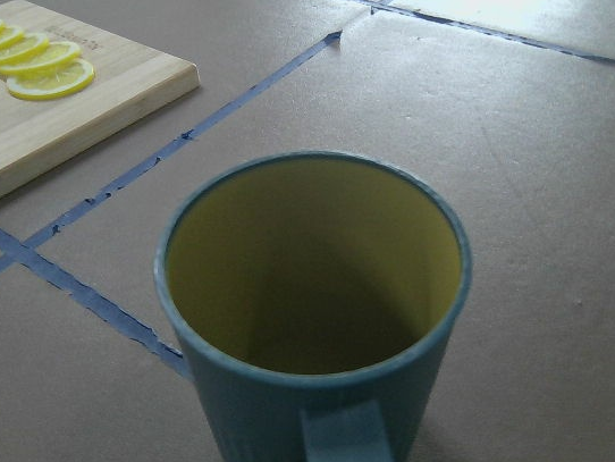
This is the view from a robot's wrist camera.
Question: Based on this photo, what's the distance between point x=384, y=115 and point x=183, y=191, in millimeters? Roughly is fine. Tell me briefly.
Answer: About 151 mm, straight-line.

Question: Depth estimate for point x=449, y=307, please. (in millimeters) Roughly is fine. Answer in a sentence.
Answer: It's about 129 mm away.

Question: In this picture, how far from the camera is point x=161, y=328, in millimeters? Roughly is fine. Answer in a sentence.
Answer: That's 242 mm.

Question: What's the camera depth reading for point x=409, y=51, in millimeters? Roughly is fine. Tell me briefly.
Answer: Roughly 442 mm from the viewpoint.

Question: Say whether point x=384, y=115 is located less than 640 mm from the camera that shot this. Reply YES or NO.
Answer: YES.

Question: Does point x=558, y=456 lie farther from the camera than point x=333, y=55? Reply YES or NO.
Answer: NO.

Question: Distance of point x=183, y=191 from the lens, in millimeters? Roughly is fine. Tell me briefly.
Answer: Somewhere near 313 mm.

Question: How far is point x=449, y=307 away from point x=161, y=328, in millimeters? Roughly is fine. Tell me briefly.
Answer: Somewhere around 154 mm.

